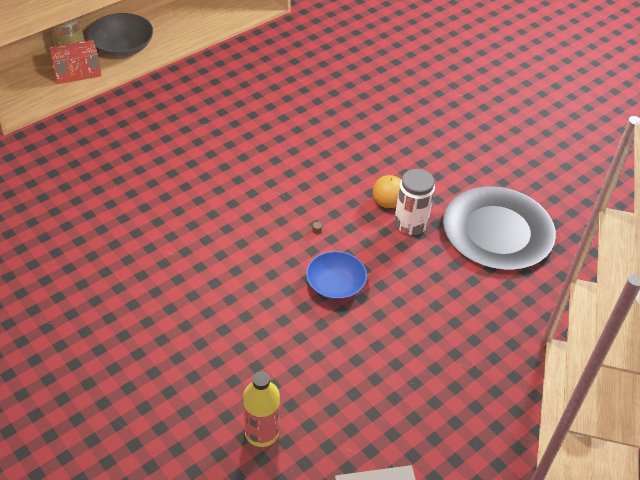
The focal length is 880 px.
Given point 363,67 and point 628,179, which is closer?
point 628,179

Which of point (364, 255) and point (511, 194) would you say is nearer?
point (364, 255)

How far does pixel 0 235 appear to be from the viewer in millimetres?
1966

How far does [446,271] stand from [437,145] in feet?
1.350

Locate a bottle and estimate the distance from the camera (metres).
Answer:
(261, 410), 1.552 metres

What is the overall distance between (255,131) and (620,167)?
1.029 m

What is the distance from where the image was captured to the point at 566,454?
1657mm

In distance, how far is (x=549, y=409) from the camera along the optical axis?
67.72 inches

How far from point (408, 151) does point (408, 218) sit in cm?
29.0

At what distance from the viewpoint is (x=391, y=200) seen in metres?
2.024

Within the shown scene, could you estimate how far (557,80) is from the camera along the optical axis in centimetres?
241.8

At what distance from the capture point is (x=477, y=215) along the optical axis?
206.1 centimetres

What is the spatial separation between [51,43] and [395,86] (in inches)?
36.90

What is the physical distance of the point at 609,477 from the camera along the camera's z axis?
5.345ft

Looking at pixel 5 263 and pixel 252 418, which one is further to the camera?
pixel 5 263

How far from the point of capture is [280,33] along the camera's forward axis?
2509 millimetres

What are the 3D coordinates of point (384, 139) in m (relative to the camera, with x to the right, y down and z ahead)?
(0.163, -0.254, 2.229)

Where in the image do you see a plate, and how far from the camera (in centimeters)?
[499,227], 203.9 centimeters

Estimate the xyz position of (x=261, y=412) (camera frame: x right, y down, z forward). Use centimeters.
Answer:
(-10.3, 30.4, 155.5)
